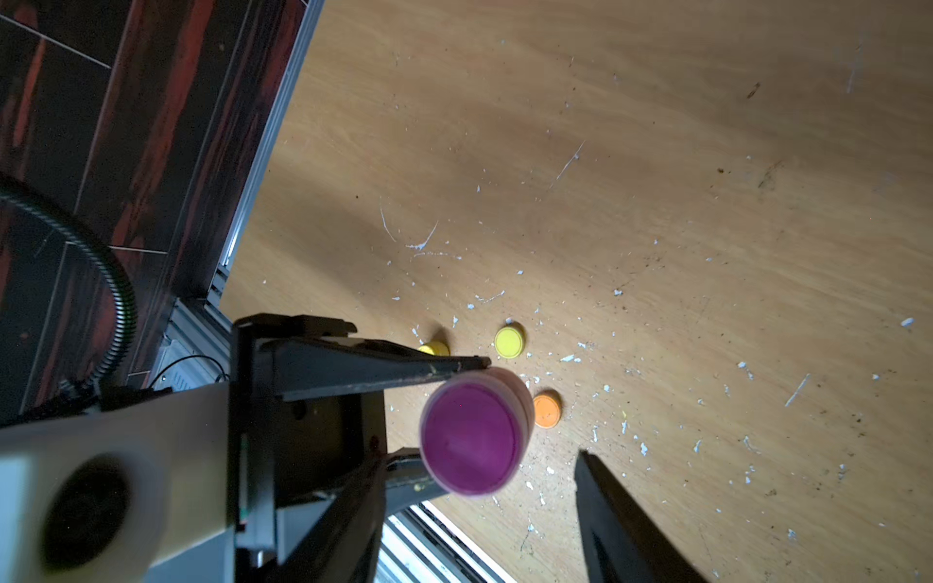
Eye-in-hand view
If the jaws kept going straight ahead, would they pass within 1 in of the lid?
Yes.

i need the depth for the lid
3.7 in.

